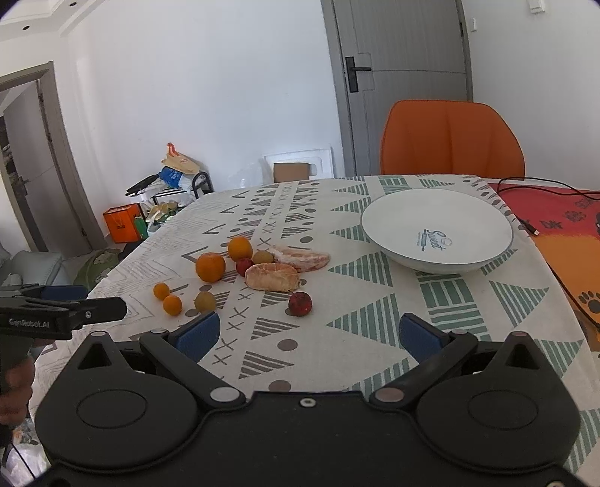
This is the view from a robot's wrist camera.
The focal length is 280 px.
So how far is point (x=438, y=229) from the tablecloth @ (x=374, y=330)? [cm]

19.9 centimetres.

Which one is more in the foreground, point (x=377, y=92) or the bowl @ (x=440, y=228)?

The bowl @ (x=440, y=228).

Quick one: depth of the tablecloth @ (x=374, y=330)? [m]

0.252 metres.

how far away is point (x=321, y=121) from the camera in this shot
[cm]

163.8 centimetres.

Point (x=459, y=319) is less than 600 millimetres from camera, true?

Yes.

